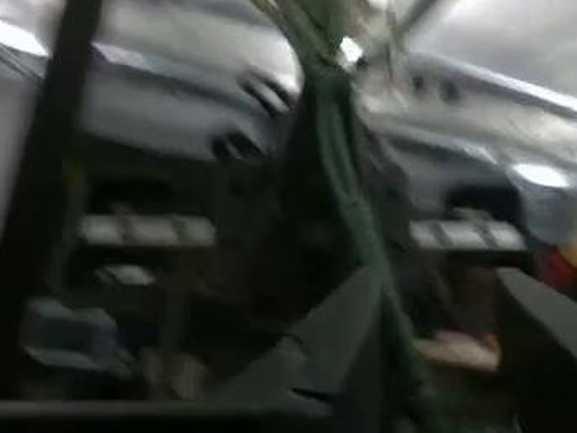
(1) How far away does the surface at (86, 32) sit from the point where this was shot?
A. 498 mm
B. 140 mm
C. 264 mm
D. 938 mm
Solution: A
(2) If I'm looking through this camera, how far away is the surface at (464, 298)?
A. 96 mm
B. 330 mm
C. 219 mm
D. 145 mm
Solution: C
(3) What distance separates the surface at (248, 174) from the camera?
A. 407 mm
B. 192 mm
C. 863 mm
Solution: B
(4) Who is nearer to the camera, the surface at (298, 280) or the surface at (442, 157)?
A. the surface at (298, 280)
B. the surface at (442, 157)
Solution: A
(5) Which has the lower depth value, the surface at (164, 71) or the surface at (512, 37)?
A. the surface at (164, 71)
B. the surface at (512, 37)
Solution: B
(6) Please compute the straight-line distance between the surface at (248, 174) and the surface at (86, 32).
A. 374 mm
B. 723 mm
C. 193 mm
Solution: A
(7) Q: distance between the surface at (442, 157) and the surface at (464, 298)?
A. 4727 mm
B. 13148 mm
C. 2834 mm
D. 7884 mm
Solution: A
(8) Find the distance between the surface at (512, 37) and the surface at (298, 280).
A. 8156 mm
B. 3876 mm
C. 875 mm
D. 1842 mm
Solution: B
